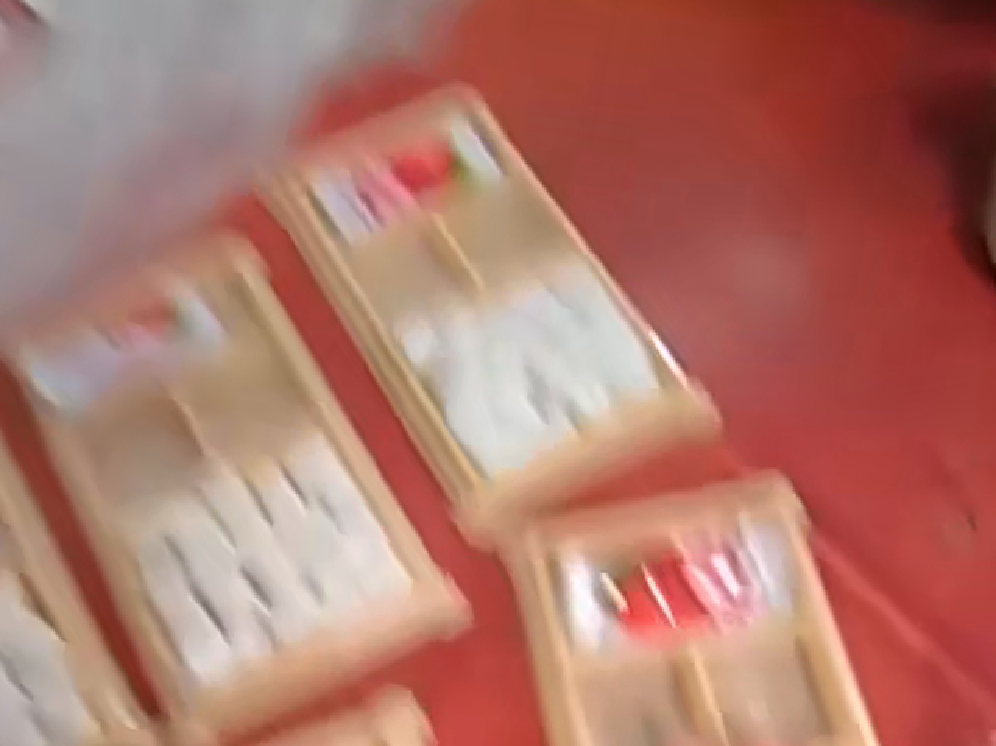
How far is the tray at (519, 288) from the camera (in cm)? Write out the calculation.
Edge pixels: (368, 119), (590, 488)
Actual size ≈ 12.7 cm
Apparent size = √((590 − 368)² + (488 − 119)²) = 431 px
Focal length ≈ 1190 px
Depth = focal length × actual size ÷ apparent size = 1190 × 12.7 ÷ 431 = 35.1 cm
